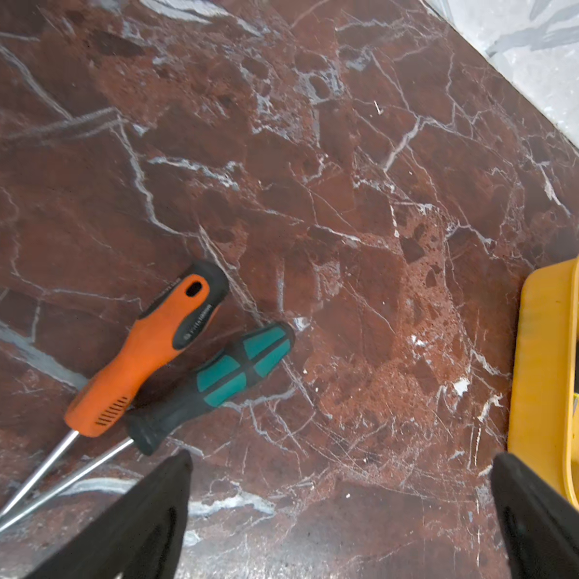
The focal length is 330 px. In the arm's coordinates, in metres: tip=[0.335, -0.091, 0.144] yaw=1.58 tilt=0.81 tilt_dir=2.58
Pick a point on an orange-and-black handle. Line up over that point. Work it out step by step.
Orange-and-black handle: pixel (174, 318)
Going straight down, the gripper lands at: (237, 408)
Gap right in the image ≈ -0.042 m
Gap up in the image ≈ 0.049 m
Image right, in the arm's axes = (cos(yaw), sin(yaw)) = (cos(1.58), sin(1.58)) = (-0.009, 1.000)
Image up, in the arm's axes = (-sin(yaw), cos(yaw)) = (-1.000, -0.009)
Move = gap right × image right + gap up × image up = -0.042 × (-0.009, 1.000) + 0.049 × (-1.000, -0.009) = (-0.049, -0.042) m
Target = tip + move = (0.335, -0.091) + (-0.049, -0.042) = (0.286, -0.133) m
Length of the move = √((-0.049)² + (-0.042)²) = 0.065 m
Lined up before moving (within 0.02 m)? 0.065 ≥ 0.02, so no
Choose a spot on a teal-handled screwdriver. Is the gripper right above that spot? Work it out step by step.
Teal-handled screwdriver: pixel (249, 358)
Going straight down, the gripper lands at: (237, 408)
Gap right in the image ≈ -0.002 m
Gap up in the image ≈ 0.029 m
Image right, in the arm's axes = (cos(yaw), sin(yaw)) = (cos(1.58), sin(1.58)) = (-0.009, 1.000)
Image up, in the arm's axes = (-sin(yaw), cos(yaw)) = (-1.000, -0.009)
Move = gap right × image right + gap up × image up = -0.002 × (-0.009, 1.000) + 0.029 × (-1.000, -0.009) = (-0.029, -0.002) m
Target = tip + move = (0.335, -0.091) + (-0.029, -0.002) = (0.306, -0.093) m
Length of the move = √((-0.029)² + (-0.002)²) = 0.029 m
Lined up (within 0.02 m)? 0.029 ≥ 0.02, so no
